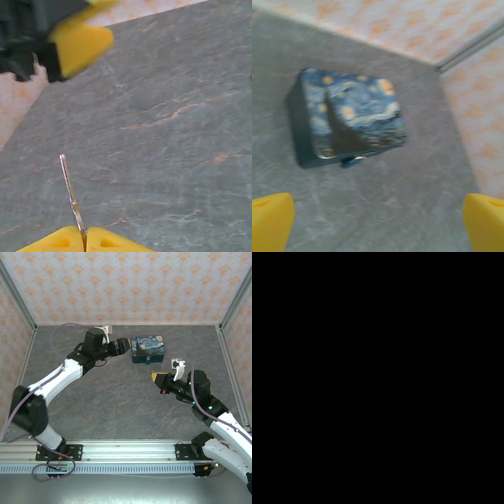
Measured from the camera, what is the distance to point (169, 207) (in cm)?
38.9

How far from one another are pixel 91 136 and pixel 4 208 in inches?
8.87

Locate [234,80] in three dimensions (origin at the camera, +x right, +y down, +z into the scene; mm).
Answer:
(154, -66, 460)

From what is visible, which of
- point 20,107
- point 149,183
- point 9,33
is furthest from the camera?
point 20,107

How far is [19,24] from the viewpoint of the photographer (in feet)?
0.64

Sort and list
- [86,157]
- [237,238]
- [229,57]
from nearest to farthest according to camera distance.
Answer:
[237,238] < [229,57] < [86,157]

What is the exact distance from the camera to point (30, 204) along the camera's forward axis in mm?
543

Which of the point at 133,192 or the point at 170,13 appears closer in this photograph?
the point at 133,192

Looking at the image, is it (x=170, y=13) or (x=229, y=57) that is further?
(x=170, y=13)

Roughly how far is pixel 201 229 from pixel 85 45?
0.24 meters

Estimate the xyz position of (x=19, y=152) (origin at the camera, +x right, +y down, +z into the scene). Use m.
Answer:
(-0.246, 0.061, 0.678)

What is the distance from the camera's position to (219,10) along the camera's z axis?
585 millimetres

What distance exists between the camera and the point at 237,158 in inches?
15.08

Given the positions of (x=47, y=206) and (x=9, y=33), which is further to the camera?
(x=47, y=206)

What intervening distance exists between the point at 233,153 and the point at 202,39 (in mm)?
253

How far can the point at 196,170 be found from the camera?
1.317 ft

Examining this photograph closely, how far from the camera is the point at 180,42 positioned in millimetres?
589

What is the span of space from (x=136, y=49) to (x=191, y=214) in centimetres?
40.0

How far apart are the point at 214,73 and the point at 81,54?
264 millimetres

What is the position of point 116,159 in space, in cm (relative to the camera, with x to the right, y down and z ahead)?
(-1.7, 5.4, 49.3)

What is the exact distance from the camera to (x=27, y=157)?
2.112 feet

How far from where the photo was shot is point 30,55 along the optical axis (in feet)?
0.71

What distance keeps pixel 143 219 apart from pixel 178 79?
248mm
